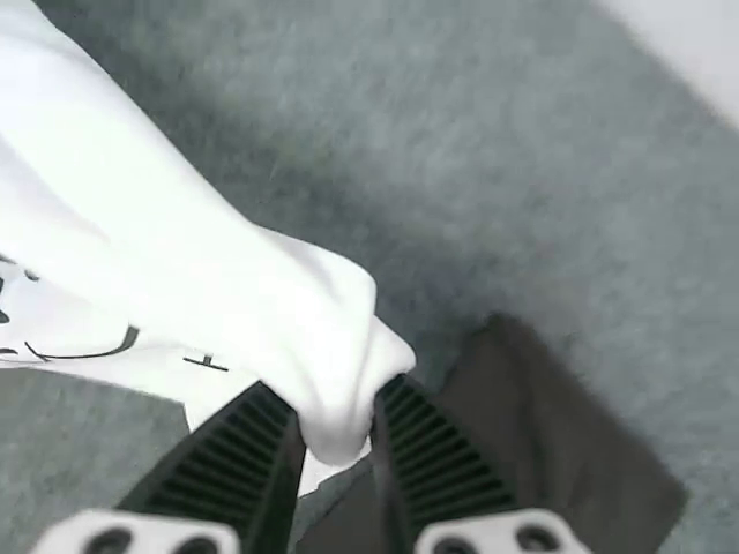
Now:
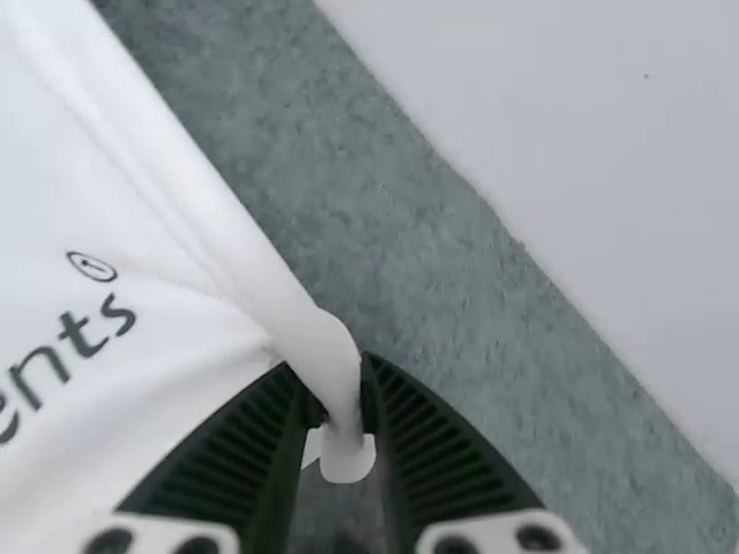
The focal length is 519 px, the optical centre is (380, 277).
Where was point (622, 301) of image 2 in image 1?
out of view
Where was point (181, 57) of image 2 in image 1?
out of view
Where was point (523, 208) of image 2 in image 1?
[659, 30]
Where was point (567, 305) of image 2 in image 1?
[716, 127]
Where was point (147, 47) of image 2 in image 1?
out of view
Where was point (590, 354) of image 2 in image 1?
out of view
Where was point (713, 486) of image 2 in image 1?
out of view
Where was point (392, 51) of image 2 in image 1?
out of view
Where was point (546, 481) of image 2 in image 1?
[693, 294]
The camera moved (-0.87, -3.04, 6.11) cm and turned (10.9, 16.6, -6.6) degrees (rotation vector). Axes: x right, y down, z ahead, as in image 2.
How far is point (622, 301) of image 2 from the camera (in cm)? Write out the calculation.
Match in image 1: out of view, so can't triangulate
Depth by eye ≈ 39.2 cm
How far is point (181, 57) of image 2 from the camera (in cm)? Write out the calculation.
Match in image 1: out of view, so can't triangulate
Depth by eye ≈ 26.3 cm
